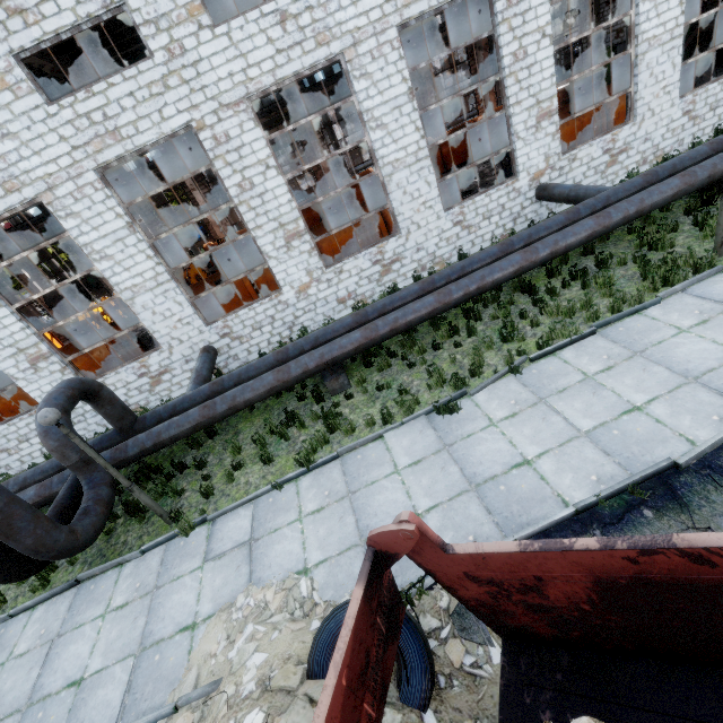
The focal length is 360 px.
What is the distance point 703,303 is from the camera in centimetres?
716

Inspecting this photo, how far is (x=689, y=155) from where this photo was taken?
9.91 meters

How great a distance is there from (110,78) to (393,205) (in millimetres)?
8050

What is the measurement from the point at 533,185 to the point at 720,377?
372 inches

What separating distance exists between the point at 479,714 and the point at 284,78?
13.1m

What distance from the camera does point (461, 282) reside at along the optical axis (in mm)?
8961

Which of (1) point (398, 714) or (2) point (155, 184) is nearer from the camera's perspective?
(1) point (398, 714)

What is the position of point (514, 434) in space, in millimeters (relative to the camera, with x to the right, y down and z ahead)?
(2711, 1290, 6402)

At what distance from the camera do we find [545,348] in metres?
7.76

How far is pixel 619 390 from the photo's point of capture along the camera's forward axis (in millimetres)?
6301

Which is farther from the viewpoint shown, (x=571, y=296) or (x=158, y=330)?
(x=158, y=330)

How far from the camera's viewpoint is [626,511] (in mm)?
4785

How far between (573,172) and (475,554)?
14.8m

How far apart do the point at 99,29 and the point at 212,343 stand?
12.0 meters

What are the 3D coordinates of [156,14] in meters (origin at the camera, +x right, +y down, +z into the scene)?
(-4.87, -8.26, 8.59)

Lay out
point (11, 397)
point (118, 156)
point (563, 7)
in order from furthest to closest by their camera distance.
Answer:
1. point (563, 7)
2. point (11, 397)
3. point (118, 156)

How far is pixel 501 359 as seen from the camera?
8102 mm

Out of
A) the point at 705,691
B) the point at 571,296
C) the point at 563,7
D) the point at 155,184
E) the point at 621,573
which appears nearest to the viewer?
the point at 621,573

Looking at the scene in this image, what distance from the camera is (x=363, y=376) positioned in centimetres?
927

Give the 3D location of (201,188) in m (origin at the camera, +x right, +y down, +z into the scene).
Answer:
(-11.46, -12.43, 25.92)

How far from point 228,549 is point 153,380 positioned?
8225 millimetres

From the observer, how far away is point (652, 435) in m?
5.46

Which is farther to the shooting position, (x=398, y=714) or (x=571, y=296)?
(x=571, y=296)
